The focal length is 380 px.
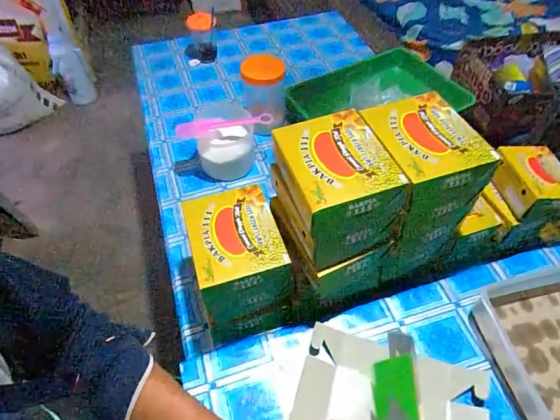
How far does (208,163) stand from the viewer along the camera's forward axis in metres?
0.839

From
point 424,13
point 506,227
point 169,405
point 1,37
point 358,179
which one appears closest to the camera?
point 169,405

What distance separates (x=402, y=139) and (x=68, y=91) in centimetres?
206.7

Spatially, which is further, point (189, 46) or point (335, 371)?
point (189, 46)

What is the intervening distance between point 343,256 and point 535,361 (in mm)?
326

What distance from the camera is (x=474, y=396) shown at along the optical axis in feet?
1.708

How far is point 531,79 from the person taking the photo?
1234 millimetres

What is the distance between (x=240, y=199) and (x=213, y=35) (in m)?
0.672

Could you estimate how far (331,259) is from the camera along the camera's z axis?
50.4 cm

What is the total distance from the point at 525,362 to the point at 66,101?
89.16 inches

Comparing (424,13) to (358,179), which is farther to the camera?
(424,13)

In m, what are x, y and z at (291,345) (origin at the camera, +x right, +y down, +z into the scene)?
(0.017, 0.205, 0.578)

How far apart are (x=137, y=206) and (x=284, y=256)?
1569mm

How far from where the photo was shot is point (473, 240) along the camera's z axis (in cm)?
61.9

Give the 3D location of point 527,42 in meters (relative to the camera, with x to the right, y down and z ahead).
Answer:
(0.827, -0.561, 1.275)

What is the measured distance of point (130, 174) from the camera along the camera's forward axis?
6.310 ft

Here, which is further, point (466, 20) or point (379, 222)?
point (466, 20)

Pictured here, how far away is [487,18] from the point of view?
5.598 ft

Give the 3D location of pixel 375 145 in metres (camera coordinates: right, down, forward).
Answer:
(0.125, -0.084, 0.497)

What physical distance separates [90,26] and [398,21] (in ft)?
5.031

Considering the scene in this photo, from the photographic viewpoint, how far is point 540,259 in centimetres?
66.3

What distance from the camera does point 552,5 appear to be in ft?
5.498

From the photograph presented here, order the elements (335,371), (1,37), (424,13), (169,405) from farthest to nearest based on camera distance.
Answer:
(1,37) → (424,13) → (335,371) → (169,405)
